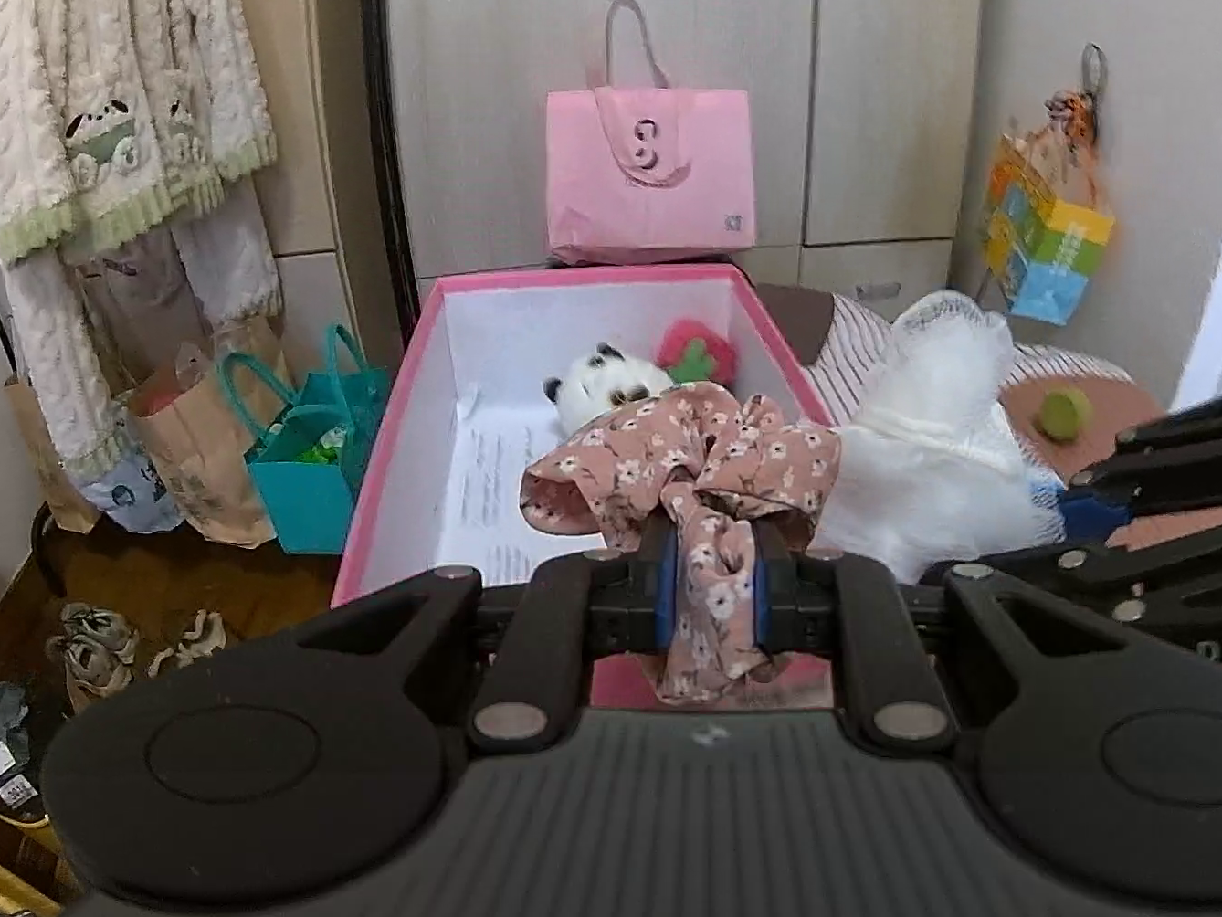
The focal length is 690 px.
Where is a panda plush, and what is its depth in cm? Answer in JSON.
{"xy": [608, 386], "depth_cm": 39.2}
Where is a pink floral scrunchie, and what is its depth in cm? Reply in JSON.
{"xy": [681, 478], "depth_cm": 14.9}
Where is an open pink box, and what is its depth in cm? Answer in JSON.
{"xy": [389, 432], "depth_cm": 28.8}
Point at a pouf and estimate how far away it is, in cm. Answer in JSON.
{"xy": [937, 432], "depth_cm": 16.9}
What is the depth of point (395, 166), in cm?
101.4
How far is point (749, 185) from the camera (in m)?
1.015
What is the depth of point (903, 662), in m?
0.071
